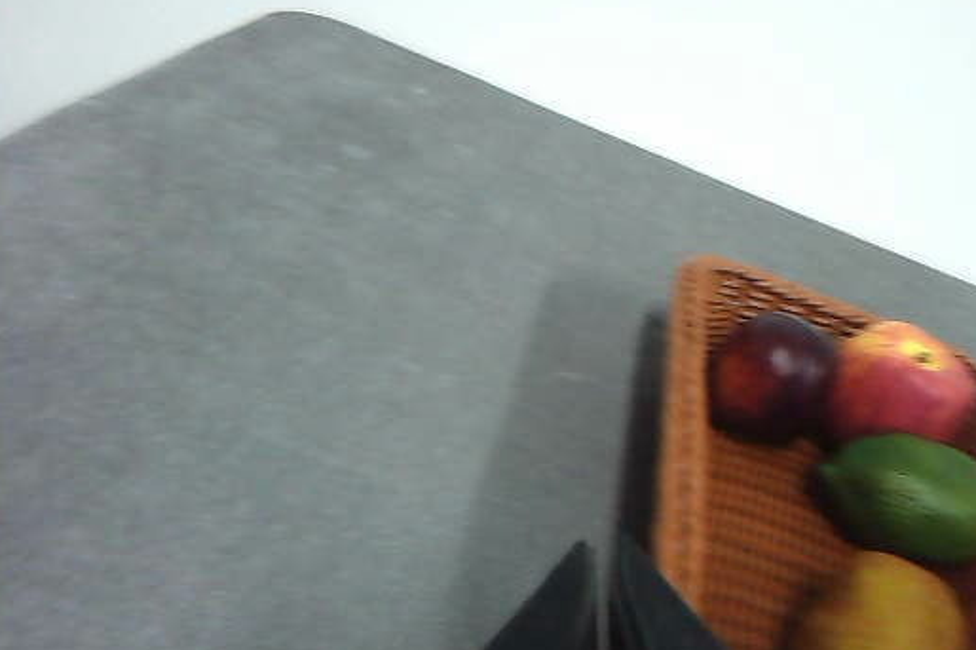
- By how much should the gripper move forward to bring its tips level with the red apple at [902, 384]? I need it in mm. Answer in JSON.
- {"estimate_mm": 274}
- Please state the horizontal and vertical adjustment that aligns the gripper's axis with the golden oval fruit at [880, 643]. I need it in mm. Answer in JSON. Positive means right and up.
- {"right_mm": 93, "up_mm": -123}
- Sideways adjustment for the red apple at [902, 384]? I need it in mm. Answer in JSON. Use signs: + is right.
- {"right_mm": 140}
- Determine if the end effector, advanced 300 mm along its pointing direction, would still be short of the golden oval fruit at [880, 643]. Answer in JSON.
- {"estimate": false}
